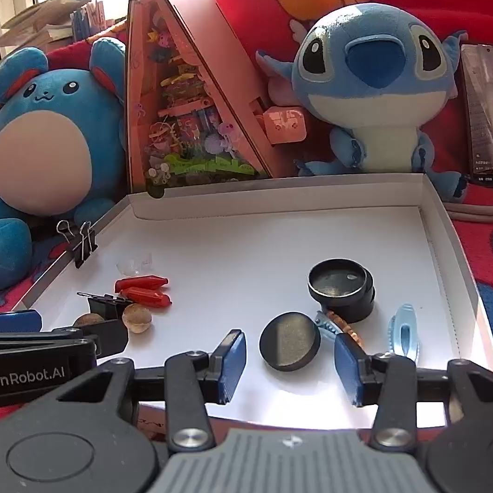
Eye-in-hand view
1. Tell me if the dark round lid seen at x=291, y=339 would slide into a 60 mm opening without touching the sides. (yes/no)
yes
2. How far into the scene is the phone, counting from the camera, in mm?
297
